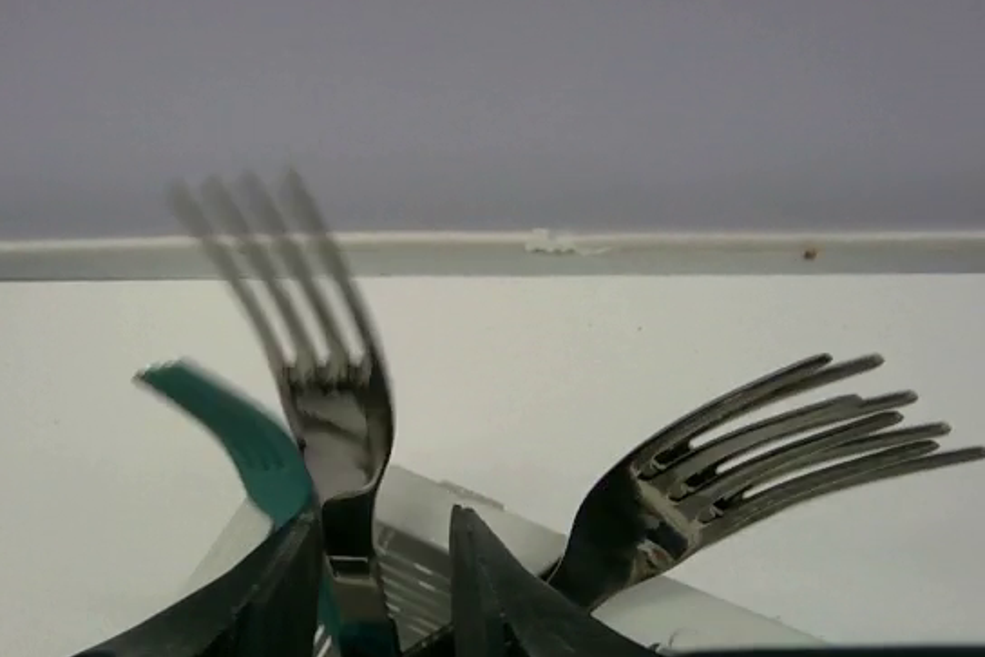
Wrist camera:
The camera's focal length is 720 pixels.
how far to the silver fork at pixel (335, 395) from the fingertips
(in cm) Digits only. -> 3.0
